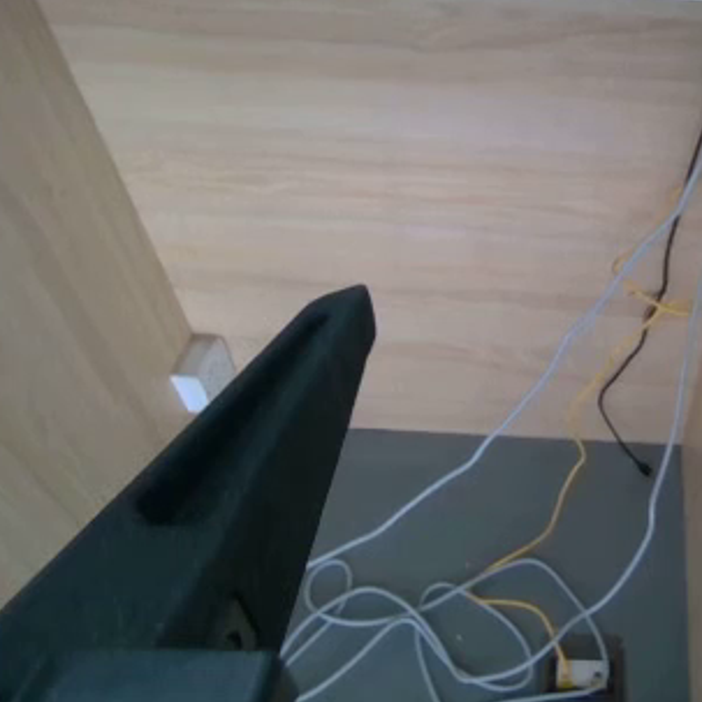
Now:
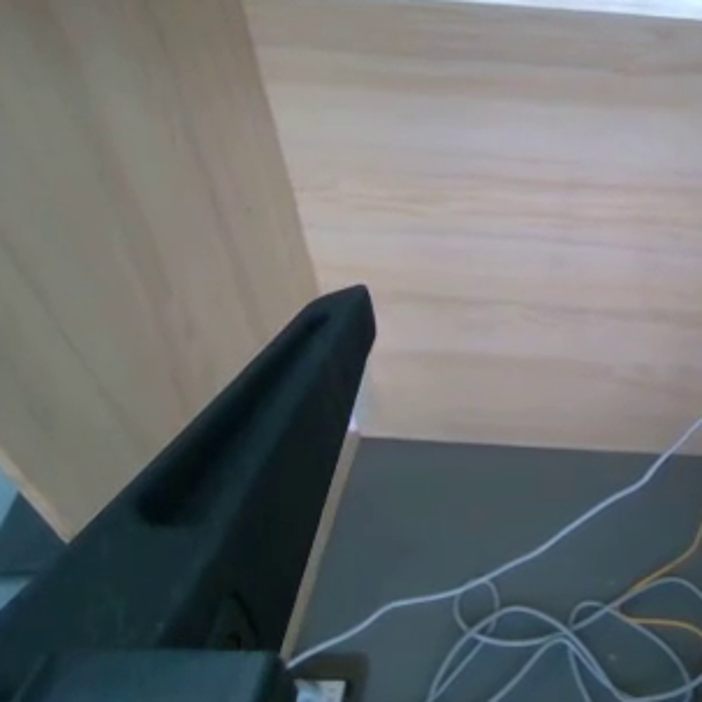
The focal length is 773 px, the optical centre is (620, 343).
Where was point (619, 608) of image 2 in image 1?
[471, 589]
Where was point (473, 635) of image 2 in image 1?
[320, 616]
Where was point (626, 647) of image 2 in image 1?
[474, 628]
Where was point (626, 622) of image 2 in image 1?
[476, 602]
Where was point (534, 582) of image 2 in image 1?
[384, 563]
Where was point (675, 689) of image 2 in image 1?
[513, 668]
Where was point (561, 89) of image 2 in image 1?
[358, 67]
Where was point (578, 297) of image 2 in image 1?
[419, 278]
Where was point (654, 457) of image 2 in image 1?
[527, 441]
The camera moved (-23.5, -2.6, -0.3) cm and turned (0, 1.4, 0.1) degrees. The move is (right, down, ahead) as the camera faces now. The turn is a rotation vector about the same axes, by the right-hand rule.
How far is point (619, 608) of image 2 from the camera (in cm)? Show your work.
Same point in image 1: (471, 589)
Lens distortion: small
With the camera's turn undone = (471, 589) rotated by (0, -1.4, -0.1) degrees = (452, 591)
Parallax in x = 452 - 619 = -167 px
Pixels from centre = 452 - 620 = -168 px
Depth = (focal length × move right - pixels from centre × move ahead) / parallax = (773 × (-23.5) - (-168) × (-0.3)) / (-167) = (-18165.5 - 50.4) / (-167) = -18215.9 / (-167) = 109.1 cm
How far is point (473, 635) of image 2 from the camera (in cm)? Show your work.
Same point in image 1: (320, 616)
Lens distortion: small
With the camera's turn undone = (320, 616) rotated by (0, -1.4, -0.1) degrees = (299, 619)
Parallax in x = 299 - 473 = -174 px
Pixels from centre = 299 - 620 = -321 px
Depth = (focal length × move right - pixels from centre × move ahead) / parallax = (773 × (-23.5) - (-321) × (-0.3)) / (-174) = (-18165.5 - 96.3) / (-174) = -18261.8 / (-174) = 105.0 cm
